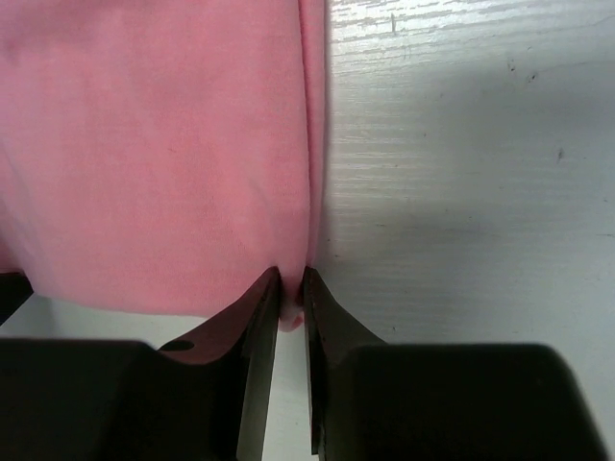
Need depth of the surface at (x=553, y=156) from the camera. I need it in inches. 4.2
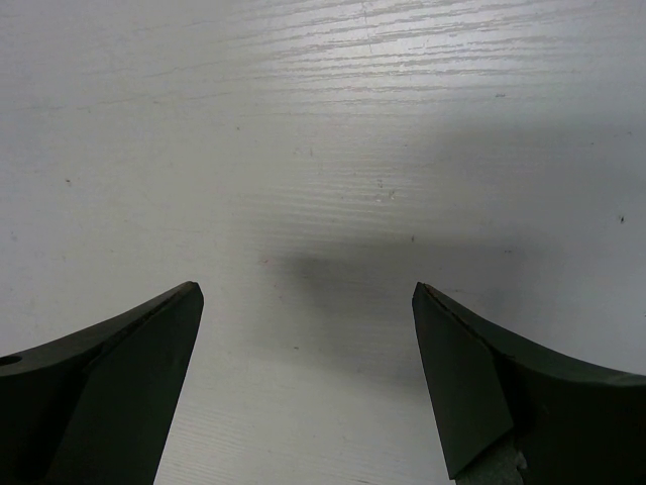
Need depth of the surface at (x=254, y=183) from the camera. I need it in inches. 7.7
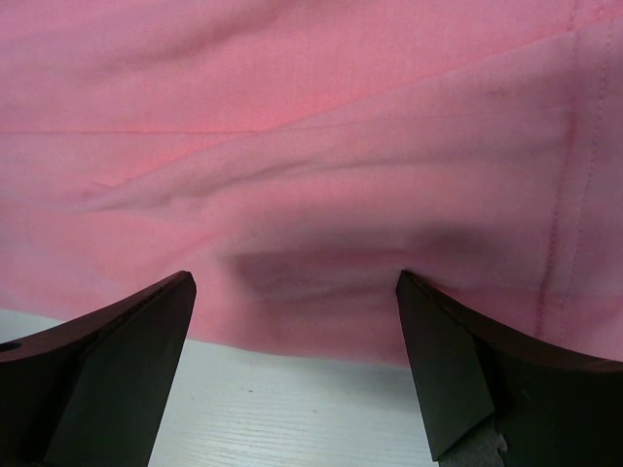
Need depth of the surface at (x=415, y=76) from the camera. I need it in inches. 5.0
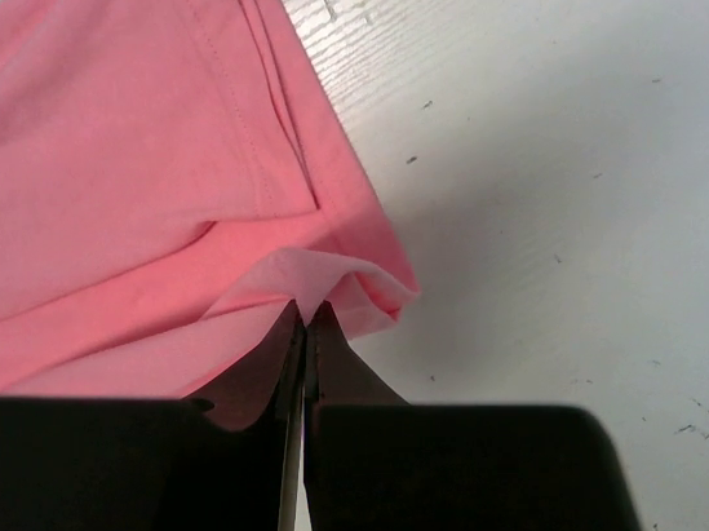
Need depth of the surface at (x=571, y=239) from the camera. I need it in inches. 8.3
